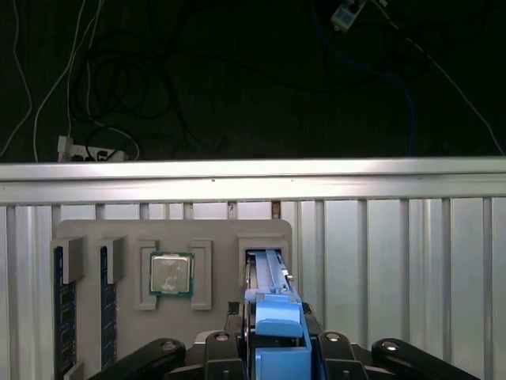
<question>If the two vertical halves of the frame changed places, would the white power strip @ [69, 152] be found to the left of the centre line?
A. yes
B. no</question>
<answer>B.</answer>
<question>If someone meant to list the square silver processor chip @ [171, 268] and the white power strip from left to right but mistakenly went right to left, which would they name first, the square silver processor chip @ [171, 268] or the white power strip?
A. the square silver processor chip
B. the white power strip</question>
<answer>A.</answer>
